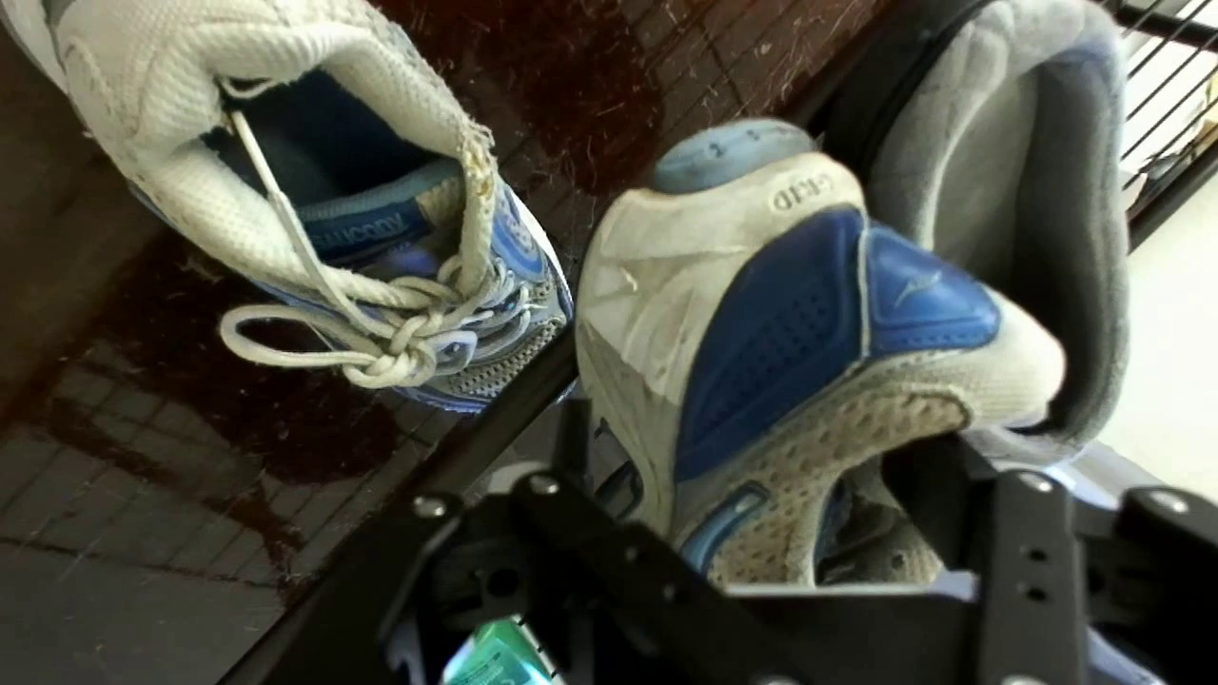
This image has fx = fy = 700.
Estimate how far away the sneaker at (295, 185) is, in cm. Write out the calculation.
Actual span ≈ 8.4 cm
Edges: (202, 248), (445, 86)
Apparent span = √((445 − 202)² + (248 − 86)²) = 292 px
Distance = focal length × actual span ÷ apparent span = 700 × 8.4 ÷ 292 = 20.1 cm
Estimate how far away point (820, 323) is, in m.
0.141
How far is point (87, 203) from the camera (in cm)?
25.2
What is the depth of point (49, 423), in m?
0.293
